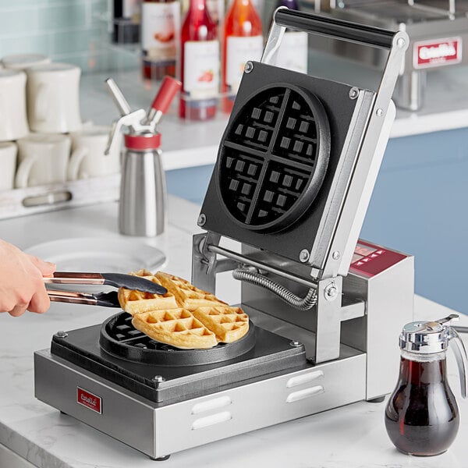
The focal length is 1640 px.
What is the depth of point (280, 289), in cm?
201.7
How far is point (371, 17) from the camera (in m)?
3.666
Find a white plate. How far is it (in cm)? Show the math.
Position in the image: (100, 254)
Endpoints: (25, 249), (165, 257)
Apparent span = sqrt((165 - 25)^2 + (257 - 249)^2) = 140 px
Physical span ≈ 23.1 cm
Depth = focal length * physical span / apparent span = 1640 * 23.1 / 140 = 270.6 cm
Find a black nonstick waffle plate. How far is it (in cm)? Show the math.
Position in the image: (280, 161)
Endpoints: (252, 245), (308, 75)
Apparent span = sqrt((308 - 252)^2 + (245 - 75)^2) = 179 px
Physical span ≈ 21.7 cm
Depth = focal length * physical span / apparent span = 1640 * 21.7 / 179 = 198.8 cm
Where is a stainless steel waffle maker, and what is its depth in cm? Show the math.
Position in the image: (278, 271)
Endpoints: (156, 458), (405, 37)
Apparent span = sqrt((405 - 156)^2 + (458 - 37)^2) = 489 px
Physical span ≈ 58.8 cm
Depth = focal length * physical span / apparent span = 1640 * 58.8 / 489 = 197.2 cm
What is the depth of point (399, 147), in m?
3.612
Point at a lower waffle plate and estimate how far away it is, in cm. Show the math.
Position in the image: (179, 376)
Endpoints: (51, 350), (306, 364)
Apparent span = sqrt((306 - 51)^2 + (364 - 350)^2) = 255 px
Physical span ≈ 30.0 cm
Depth = focal length * physical span / apparent span = 1640 * 30.0 / 255 = 192.9 cm
